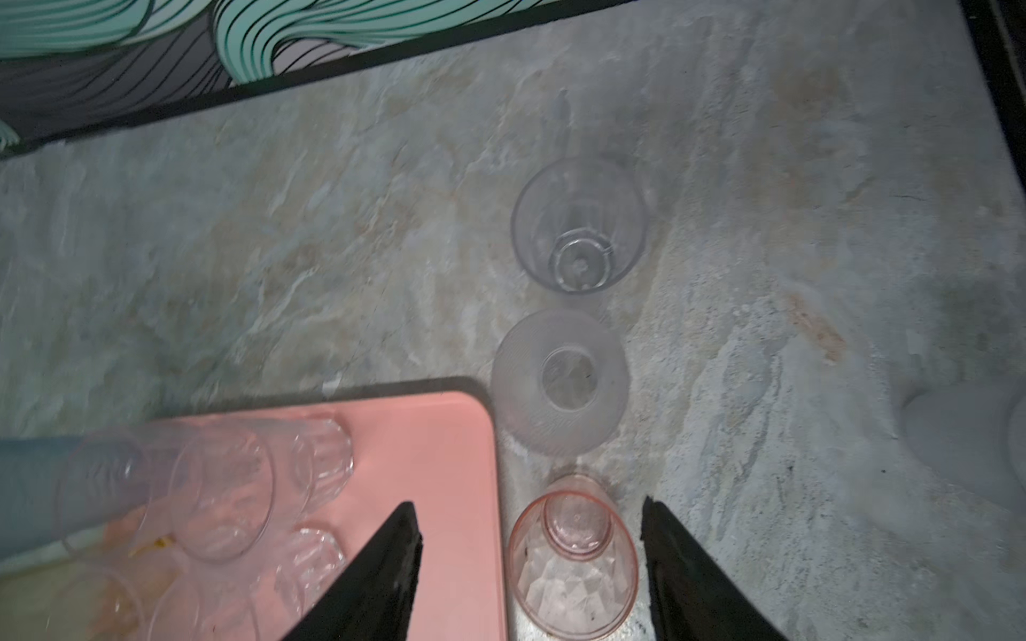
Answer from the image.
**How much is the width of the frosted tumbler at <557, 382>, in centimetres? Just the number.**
11.5

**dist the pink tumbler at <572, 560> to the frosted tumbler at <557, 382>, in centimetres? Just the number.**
12.1

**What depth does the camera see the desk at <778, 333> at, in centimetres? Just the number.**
28.2

